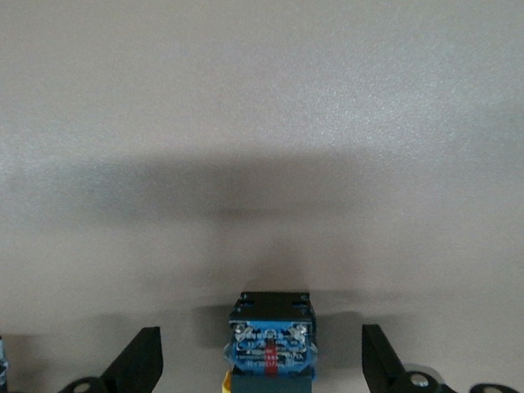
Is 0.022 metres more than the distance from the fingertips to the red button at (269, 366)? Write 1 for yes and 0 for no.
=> 0
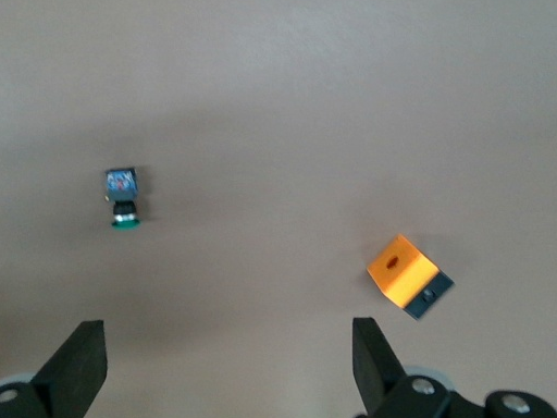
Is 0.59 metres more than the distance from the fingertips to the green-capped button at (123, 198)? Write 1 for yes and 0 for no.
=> 1
